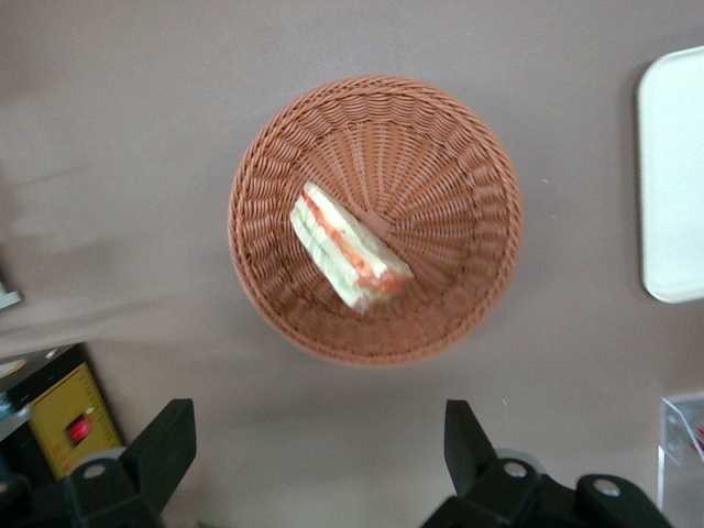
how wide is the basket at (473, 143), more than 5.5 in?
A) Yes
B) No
A

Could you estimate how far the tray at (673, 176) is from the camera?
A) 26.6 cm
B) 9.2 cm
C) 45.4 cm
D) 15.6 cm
C

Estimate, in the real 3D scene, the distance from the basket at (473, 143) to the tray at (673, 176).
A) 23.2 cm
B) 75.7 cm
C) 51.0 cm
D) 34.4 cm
A

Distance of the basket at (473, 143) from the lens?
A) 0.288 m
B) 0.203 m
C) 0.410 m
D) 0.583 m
C

